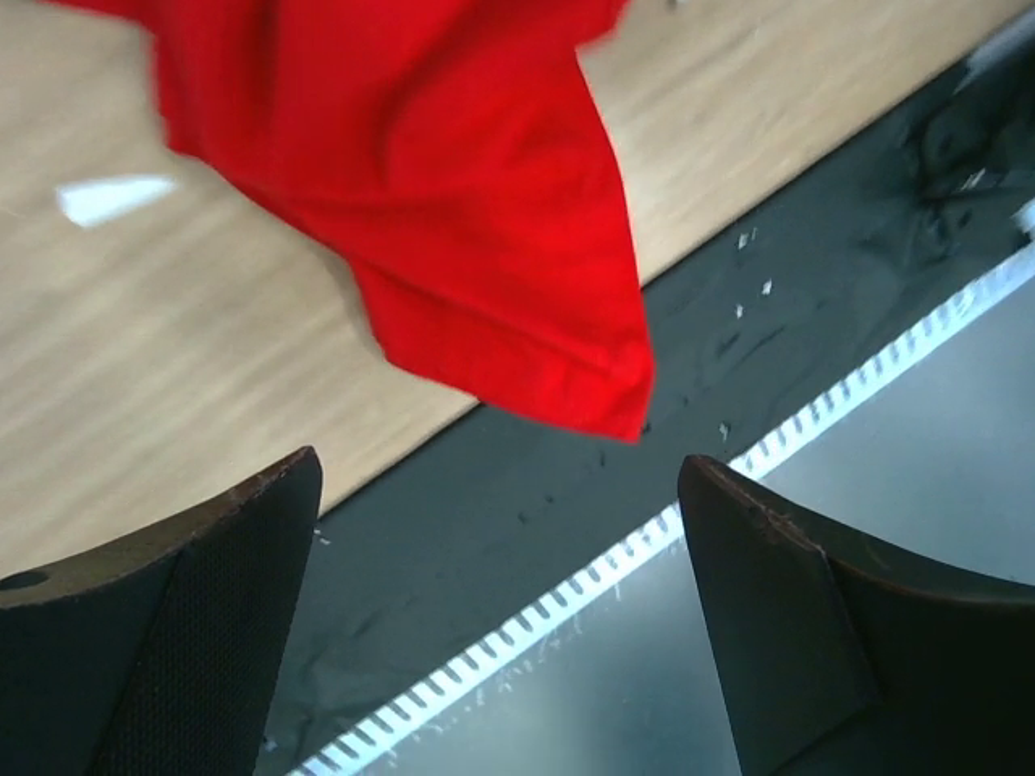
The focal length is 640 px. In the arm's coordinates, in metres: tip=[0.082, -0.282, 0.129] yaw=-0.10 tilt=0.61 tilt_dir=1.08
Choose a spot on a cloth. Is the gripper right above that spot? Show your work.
Cloth: at (426, 136)
Going straight down, the gripper lands at: (432, 350)
Gap right in the image ≈ -0.001 m
Gap up in the image ≈ 0.079 m
Image right, in the arm's axes = (cos(yaw), sin(yaw)) = (cos(-0.10), sin(-0.10)) = (0.995, -0.100)
Image up, in the arm's axes = (-sin(yaw), cos(yaw)) = (0.100, 0.995)
Move = gap right · image right + gap up · image up = -0.001 · (0.995, -0.100) + 0.079 · (0.100, 0.995) = (0.007, 0.079) m
New position = tip + move = (0.082, -0.282) + (0.007, 0.079) = (0.089, -0.203) m
Distance to move = √(0.007² + 0.079²) = 0.079 m
Lined up (within 0.02 m)? 0.079 ≥ 0.02, so no
